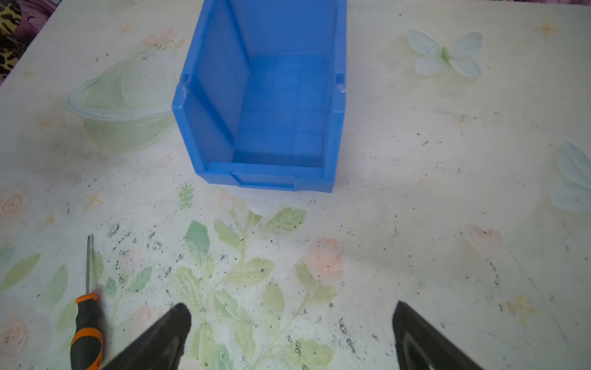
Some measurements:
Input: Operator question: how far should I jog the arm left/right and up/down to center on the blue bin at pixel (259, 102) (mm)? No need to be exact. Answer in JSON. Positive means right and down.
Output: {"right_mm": -41, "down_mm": -62}
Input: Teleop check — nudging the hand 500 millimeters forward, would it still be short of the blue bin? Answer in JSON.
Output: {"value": false}
